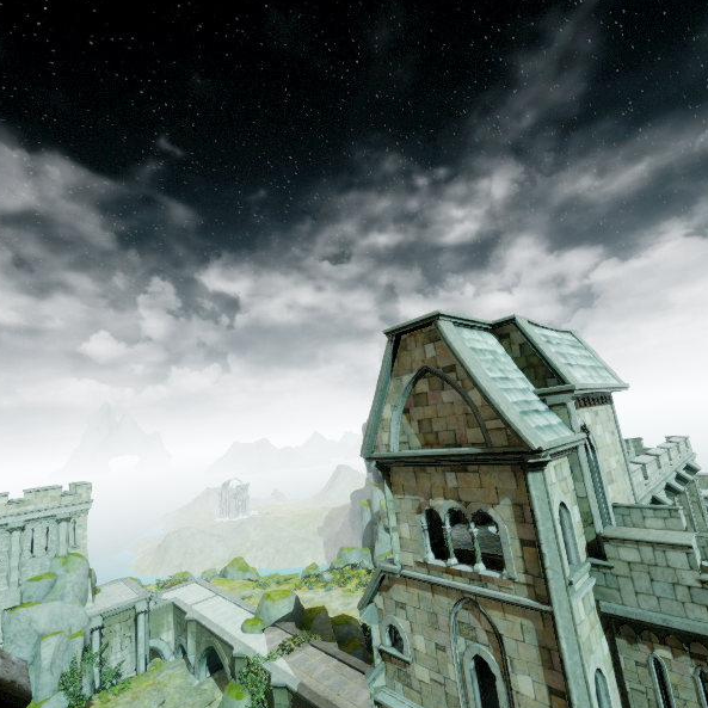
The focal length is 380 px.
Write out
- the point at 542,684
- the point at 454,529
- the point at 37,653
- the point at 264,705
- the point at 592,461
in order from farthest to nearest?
the point at 37,653 > the point at 264,705 > the point at 454,529 > the point at 592,461 > the point at 542,684

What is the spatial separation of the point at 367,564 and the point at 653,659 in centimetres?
4825

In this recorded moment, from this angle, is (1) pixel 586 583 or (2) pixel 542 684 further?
(1) pixel 586 583

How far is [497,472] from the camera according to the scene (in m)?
11.4

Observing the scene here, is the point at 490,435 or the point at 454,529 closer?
the point at 490,435

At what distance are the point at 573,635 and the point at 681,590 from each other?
3100 mm

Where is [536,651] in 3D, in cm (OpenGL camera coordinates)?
(497, -812, -1037)

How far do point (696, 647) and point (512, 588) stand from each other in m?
4.50

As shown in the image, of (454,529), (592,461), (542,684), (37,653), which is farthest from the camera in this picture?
(37,653)

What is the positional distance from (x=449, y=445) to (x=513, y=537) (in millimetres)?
3130

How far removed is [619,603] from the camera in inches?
433

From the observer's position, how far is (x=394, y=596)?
1402cm

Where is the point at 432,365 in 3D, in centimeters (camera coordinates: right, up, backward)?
(266, -46, -1293)

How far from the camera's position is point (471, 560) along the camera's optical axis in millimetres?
14515

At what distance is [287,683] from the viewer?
72.7ft

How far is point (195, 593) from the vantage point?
38.2 meters

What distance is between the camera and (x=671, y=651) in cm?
1027

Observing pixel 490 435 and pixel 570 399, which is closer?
pixel 490 435

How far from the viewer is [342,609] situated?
4146cm

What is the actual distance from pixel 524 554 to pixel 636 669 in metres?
4.52

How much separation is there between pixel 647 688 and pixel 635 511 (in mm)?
5088

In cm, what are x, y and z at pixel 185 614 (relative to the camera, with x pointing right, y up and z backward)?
(-1530, -2381, -3421)

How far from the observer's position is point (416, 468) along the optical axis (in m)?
13.6
